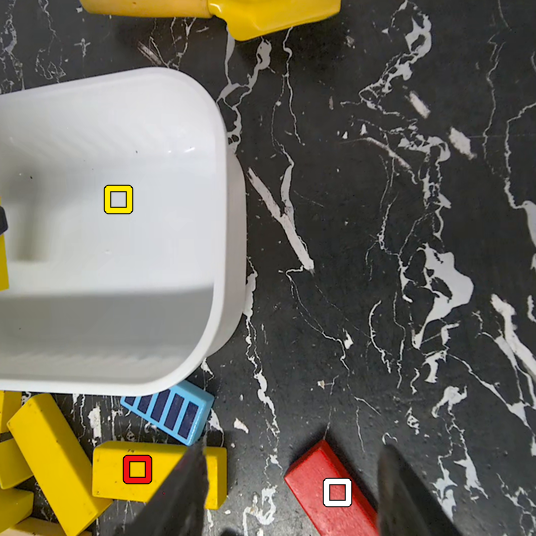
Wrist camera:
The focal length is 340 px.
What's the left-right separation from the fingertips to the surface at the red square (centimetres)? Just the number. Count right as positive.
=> -10.2
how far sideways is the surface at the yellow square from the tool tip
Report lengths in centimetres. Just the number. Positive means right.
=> -13.3
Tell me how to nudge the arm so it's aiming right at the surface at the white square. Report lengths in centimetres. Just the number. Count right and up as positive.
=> [+2.4, -10.1]
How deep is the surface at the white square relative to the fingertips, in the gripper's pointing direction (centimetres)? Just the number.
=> 5.6
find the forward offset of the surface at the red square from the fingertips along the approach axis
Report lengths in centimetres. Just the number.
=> 8.0
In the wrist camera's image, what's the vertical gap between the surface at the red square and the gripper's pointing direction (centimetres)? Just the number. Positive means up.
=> -11.8
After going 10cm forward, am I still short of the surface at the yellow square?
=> yes
